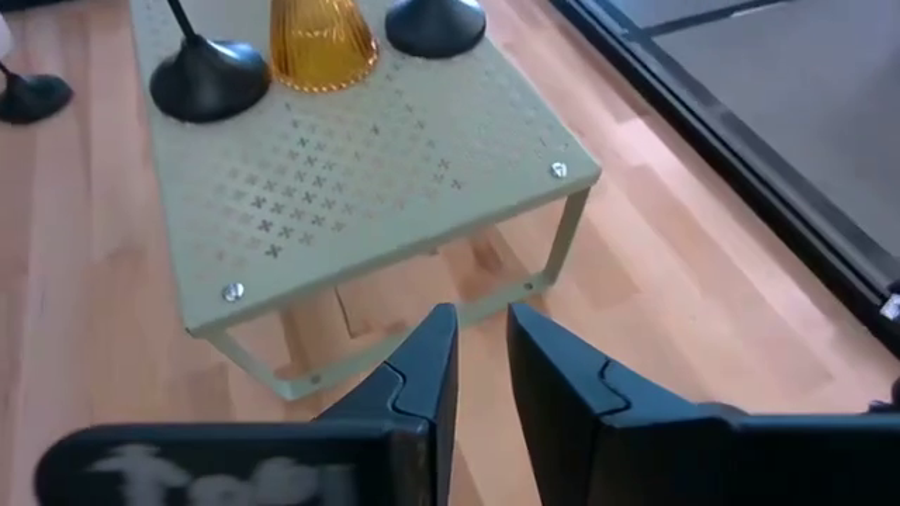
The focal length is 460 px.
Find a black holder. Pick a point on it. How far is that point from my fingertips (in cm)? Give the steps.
Where the fingertips would meet: pixel (493, 330), depth ≈ 10.9 cm
Black holder: pixel (432, 27), depth ≈ 29.1 cm
Ahead = object depth − fingertip depth = 29.1 − 10.9 = 18.2 cm
Right of the fingertips ≈ -2.1 cm
Down from the fingertips ≈ -16.2 cm
Straight-line distance = √(ahead² + right² + down²) = √(18.2² + (-2.1)² + (-16.2)²) = 24.5 cm
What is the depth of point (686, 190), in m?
0.412
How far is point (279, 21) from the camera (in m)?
0.263
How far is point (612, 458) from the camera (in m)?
0.058
